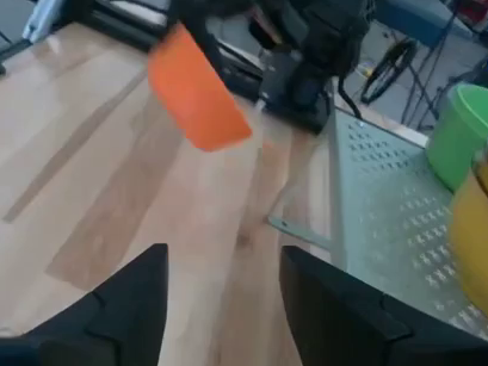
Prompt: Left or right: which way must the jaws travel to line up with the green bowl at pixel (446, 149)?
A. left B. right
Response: B. right

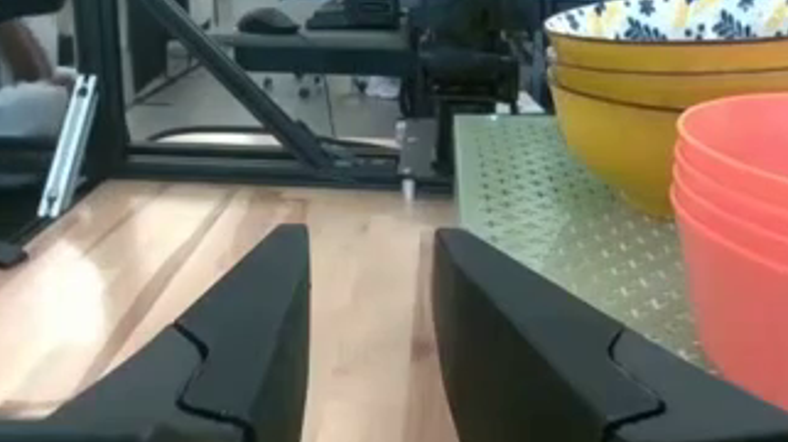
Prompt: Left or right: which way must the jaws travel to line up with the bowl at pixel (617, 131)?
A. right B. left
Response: A. right

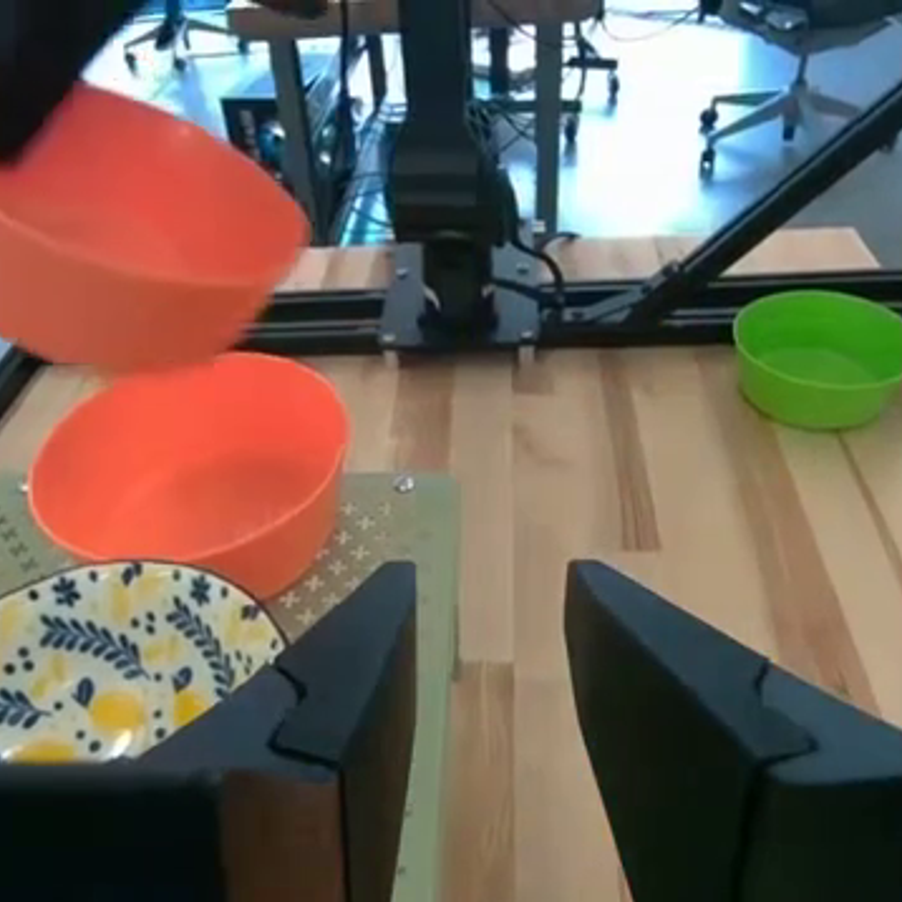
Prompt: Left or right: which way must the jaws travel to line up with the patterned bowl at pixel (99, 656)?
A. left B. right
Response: A. left

